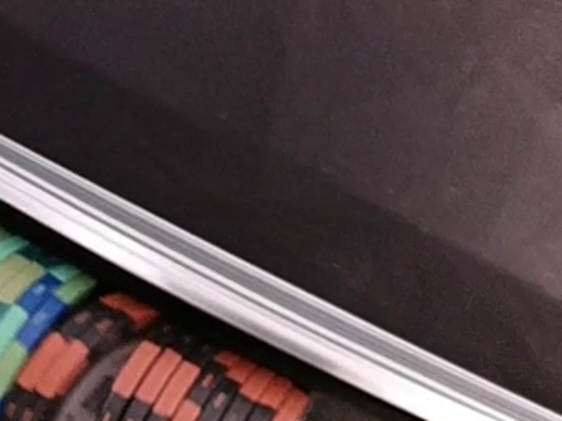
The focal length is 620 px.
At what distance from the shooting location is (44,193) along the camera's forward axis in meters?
0.097

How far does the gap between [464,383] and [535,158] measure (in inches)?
1.93

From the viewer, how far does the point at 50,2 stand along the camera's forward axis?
123 mm

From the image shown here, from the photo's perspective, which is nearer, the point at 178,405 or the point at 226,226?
the point at 178,405

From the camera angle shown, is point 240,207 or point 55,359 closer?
point 55,359

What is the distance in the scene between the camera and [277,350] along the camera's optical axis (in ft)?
0.344

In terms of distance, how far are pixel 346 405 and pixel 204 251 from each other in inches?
1.79

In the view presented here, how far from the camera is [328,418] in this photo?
0.424ft

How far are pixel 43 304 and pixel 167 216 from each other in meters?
0.039

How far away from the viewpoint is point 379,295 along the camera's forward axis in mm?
130

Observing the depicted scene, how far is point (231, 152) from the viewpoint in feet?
0.415

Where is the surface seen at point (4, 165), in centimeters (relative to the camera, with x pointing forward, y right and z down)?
(10.0, -4.7, -0.8)

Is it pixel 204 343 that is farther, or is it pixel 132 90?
pixel 132 90

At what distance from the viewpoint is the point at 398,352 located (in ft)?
0.392

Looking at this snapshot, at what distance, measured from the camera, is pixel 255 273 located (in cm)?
12.5

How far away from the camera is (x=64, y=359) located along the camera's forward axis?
0.093 m

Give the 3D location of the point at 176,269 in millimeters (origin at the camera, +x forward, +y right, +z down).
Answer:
(98, -17, 10)

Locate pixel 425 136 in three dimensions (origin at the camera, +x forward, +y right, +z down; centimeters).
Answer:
(12.5, 3.0, -1.5)

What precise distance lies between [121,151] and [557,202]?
0.094 meters

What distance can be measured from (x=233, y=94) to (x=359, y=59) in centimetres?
2.7
